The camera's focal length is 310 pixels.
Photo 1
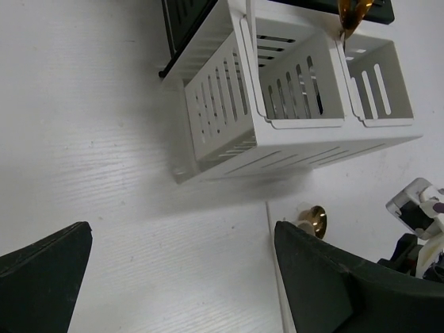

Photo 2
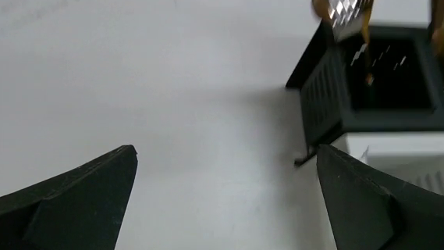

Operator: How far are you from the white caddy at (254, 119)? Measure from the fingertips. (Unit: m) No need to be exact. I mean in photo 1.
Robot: 0.09 meters from the fingertips.
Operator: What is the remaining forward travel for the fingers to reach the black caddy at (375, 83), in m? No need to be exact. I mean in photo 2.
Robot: Approximately 0.14 meters.
